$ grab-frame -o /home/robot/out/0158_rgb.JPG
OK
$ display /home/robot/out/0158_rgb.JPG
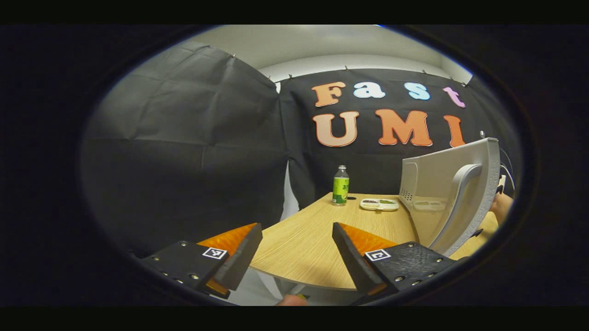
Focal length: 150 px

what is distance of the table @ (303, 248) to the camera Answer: roughly 0.303 m
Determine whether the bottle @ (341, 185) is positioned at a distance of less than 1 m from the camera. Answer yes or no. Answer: yes
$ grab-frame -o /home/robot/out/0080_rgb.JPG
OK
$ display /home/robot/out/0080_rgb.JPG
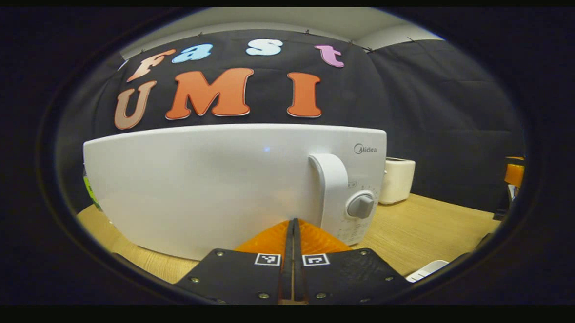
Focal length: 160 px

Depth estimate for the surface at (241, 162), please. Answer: roughly 0.125 m
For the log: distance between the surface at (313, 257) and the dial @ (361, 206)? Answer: roughly 0.109 m
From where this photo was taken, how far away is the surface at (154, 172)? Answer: roughly 0.108 m
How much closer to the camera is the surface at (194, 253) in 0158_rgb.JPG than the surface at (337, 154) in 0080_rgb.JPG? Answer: 0.079 m
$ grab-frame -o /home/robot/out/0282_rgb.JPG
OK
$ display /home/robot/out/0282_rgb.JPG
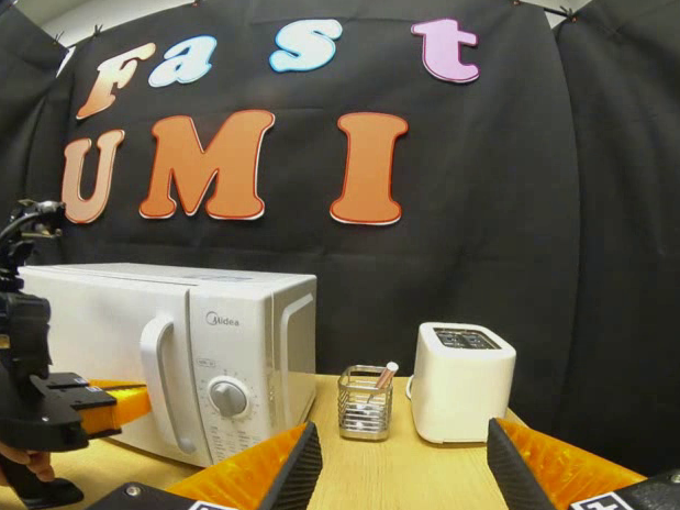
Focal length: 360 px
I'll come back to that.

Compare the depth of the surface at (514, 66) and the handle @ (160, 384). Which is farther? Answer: the surface at (514, 66)
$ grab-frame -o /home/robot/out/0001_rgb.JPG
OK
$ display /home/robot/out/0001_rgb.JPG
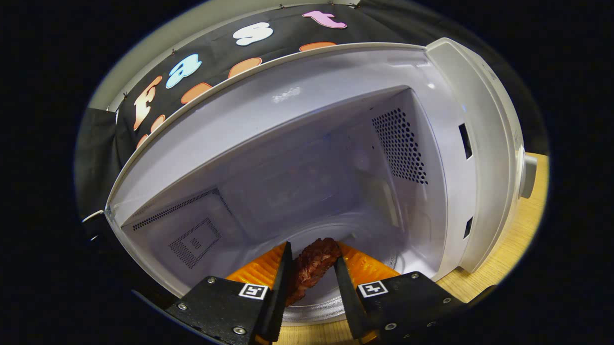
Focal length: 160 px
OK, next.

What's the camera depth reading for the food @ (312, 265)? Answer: roughly 0.107 m
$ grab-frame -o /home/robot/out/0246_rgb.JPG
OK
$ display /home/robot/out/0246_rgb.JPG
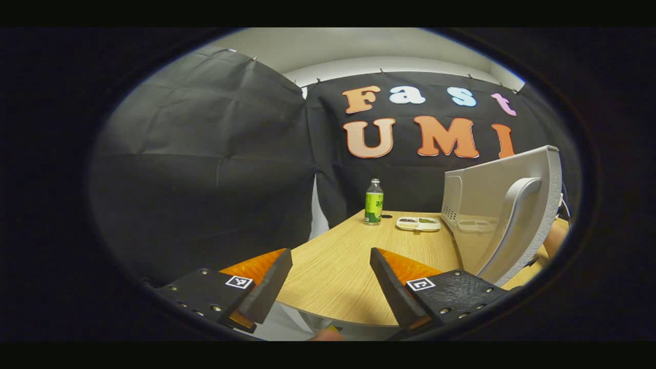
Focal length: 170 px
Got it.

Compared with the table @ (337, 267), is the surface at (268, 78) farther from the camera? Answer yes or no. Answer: yes
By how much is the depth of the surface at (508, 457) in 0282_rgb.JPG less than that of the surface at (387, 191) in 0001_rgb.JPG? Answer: 0.064 m
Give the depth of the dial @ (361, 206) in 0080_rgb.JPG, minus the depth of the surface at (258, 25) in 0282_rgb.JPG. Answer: -0.661 m
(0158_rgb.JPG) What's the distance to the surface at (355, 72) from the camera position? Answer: roughly 0.915 m
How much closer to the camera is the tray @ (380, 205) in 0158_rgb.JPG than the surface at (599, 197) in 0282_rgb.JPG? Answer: 0.113 m
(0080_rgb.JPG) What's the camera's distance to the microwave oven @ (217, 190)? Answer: roughly 0.125 m
